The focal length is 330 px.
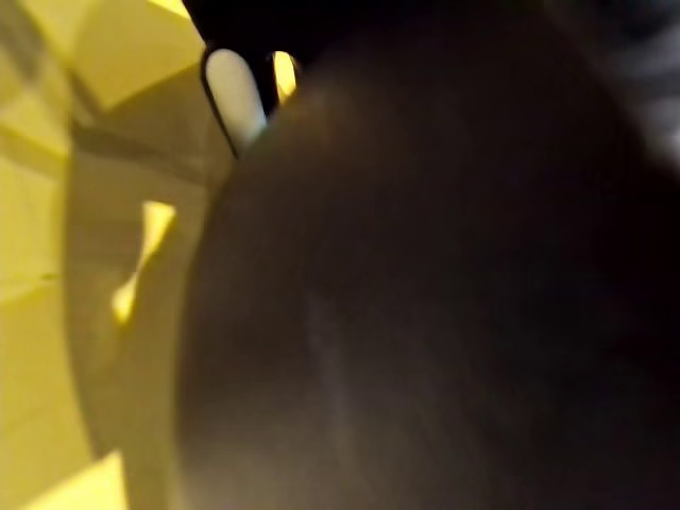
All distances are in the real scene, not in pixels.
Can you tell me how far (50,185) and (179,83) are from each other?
0.043m

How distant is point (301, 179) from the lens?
64 mm

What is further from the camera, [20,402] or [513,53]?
[20,402]

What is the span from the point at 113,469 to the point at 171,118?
91mm

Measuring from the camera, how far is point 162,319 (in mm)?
85

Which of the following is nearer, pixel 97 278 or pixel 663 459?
pixel 663 459

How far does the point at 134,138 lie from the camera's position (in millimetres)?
90

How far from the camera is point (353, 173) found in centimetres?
5.8

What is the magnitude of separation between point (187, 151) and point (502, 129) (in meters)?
0.083

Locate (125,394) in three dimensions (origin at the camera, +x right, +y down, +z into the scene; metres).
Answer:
(-0.055, 0.030, 0.084)

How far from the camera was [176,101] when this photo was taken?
0.310 feet

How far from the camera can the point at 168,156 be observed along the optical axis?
3.67 inches

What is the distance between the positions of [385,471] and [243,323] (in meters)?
0.038

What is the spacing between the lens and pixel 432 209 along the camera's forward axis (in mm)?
50

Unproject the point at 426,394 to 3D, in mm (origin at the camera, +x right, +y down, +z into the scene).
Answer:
(12, 17, 47)

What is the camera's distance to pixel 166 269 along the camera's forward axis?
0.088 meters

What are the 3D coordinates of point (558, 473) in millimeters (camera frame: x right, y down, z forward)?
(24, 23, 38)

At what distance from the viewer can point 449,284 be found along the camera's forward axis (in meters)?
0.048

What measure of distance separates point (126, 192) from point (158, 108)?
25 millimetres

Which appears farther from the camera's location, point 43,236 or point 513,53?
point 43,236

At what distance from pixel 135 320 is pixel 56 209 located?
3.3 cm
